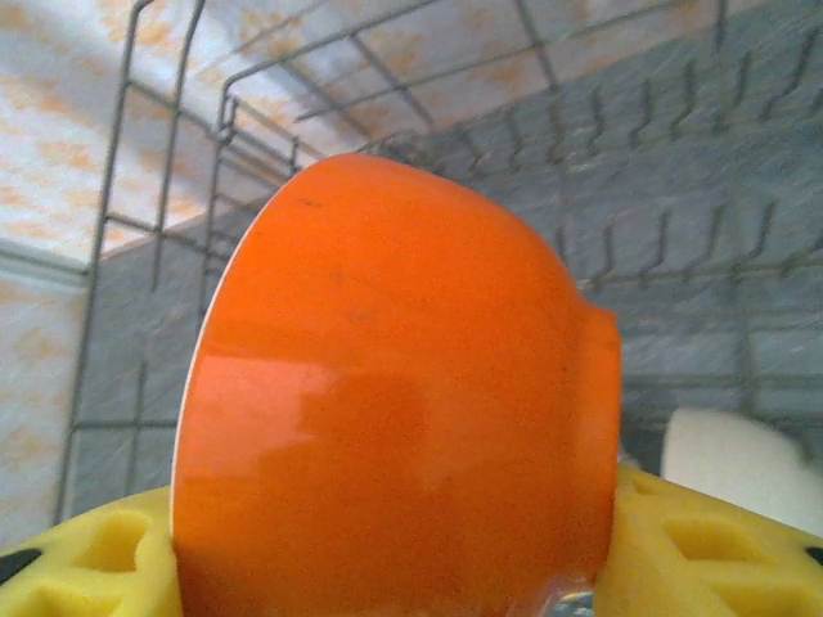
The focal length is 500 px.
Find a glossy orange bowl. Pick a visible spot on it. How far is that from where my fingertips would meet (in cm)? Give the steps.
Where the fingertips would meet: pixel (418, 493), depth ≈ 9.3 cm
Glossy orange bowl: pixel (399, 429), depth ≈ 6.9 cm
Ahead = object depth - fingertip depth = 6.9 - 9.3 = -2.4 cm
Right of the fingertips ≈ -0.3 cm
Down from the fingertips ≈ -1.8 cm
Straight-line distance = √(ahead² + right² + down²) = √((-2.4)² + (-0.3)² + (-1.8)²) = 3.0 cm
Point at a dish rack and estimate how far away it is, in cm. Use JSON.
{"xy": [661, 167], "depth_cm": 37.7}
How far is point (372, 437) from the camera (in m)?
0.068
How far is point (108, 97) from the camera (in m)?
0.437
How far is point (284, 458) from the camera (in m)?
0.066
